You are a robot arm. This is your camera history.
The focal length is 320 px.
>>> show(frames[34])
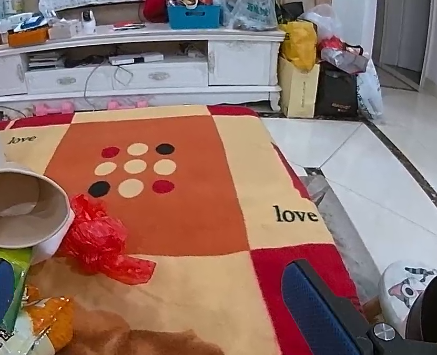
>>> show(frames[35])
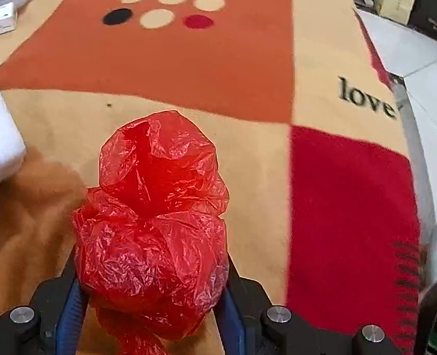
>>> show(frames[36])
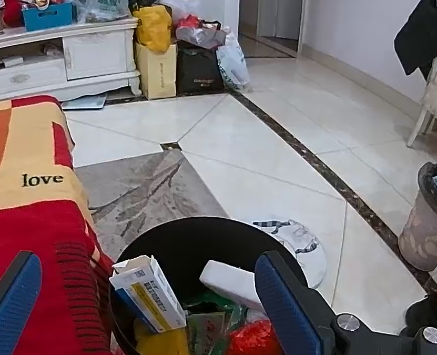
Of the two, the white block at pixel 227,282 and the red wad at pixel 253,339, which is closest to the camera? Closer: the red wad
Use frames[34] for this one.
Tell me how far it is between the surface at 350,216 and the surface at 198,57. roughly 1209 millimeters
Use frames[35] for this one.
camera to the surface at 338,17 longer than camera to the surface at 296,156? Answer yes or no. yes
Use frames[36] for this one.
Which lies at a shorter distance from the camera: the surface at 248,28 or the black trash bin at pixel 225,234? The black trash bin at pixel 225,234.
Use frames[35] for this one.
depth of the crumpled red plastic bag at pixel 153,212 Depth: 102 millimeters.
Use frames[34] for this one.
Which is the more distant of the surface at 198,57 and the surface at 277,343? I think the surface at 198,57.
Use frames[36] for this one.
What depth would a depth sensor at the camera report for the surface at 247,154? Its depth is about 1451 millimeters.
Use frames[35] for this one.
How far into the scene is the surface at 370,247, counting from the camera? That's 174 millimeters.
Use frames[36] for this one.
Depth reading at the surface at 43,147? That's 435 millimeters.
